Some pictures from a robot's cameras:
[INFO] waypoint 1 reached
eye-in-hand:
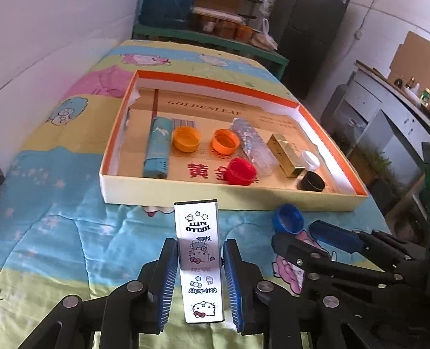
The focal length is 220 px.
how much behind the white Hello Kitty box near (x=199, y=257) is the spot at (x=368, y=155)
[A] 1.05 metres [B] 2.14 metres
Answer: A
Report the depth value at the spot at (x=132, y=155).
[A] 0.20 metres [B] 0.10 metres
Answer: A
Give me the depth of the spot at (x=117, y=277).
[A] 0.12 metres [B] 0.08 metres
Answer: A
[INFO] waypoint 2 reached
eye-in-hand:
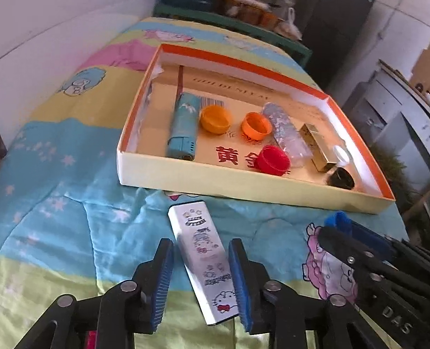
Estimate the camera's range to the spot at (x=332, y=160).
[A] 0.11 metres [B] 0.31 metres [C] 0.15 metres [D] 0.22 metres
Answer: D
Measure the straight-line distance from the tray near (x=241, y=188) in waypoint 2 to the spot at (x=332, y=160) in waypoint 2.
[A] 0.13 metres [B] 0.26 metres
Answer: A
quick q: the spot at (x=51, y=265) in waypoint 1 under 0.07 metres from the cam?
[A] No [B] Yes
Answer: A
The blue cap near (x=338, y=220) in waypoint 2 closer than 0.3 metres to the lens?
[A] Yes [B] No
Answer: A
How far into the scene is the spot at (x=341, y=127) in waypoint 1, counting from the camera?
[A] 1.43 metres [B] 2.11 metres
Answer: A
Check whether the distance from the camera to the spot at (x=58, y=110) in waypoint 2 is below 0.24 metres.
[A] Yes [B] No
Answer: A
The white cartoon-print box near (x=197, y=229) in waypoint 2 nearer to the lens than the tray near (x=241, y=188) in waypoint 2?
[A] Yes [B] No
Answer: A
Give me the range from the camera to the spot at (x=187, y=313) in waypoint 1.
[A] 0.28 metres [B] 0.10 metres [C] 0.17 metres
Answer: B
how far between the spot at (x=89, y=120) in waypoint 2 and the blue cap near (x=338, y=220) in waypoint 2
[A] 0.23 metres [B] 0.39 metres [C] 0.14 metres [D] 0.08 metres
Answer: A
